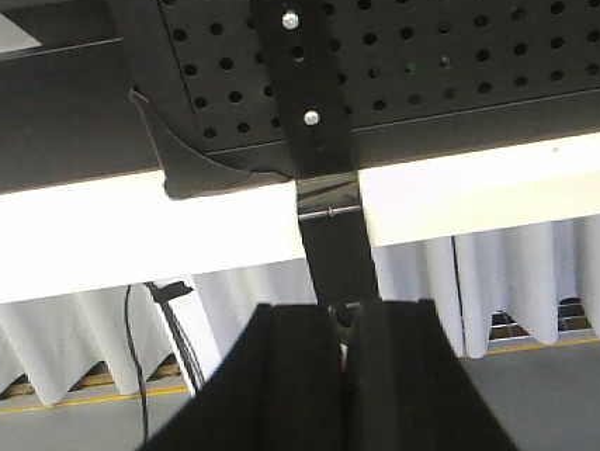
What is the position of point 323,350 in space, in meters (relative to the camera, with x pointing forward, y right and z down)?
(0.100, 0.003, 0.018)

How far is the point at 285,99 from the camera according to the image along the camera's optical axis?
12.41 inches

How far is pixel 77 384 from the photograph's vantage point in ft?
4.865

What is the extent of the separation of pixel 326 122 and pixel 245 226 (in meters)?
0.064

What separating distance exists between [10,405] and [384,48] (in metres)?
1.411

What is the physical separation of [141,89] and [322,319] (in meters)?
0.236

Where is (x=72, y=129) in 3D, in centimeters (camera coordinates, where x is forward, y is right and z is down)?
(36.6, -11.8, -5.0)

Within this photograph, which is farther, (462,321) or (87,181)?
(462,321)

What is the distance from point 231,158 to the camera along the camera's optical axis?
1.111 feet

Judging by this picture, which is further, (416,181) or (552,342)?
(552,342)

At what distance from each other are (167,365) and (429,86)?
48.82 inches

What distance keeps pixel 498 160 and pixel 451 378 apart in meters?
0.253

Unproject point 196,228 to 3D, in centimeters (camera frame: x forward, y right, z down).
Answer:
(34.0, -5.0, 0.1)

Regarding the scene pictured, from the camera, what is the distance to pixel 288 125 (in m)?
0.324

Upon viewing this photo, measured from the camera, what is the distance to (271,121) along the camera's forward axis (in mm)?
326

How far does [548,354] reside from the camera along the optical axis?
52.30 inches

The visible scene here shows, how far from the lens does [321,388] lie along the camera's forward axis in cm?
9.1

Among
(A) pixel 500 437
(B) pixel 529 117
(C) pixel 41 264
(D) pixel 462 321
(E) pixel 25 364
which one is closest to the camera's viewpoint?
(A) pixel 500 437

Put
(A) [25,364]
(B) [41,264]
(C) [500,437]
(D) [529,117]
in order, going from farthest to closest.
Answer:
(A) [25,364] → (B) [41,264] → (D) [529,117] → (C) [500,437]

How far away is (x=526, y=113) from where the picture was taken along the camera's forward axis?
32.0 cm

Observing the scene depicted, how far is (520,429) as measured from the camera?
1.208 m

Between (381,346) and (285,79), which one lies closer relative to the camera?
(381,346)

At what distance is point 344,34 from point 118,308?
112.6 cm
